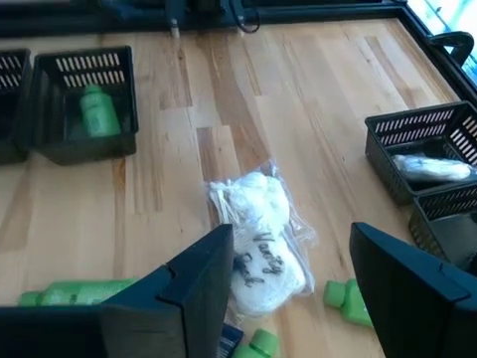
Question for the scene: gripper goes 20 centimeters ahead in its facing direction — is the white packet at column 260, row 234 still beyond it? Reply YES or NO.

NO

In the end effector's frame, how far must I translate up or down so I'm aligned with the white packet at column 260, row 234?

down: 10.1 centimeters

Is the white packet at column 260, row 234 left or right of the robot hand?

left

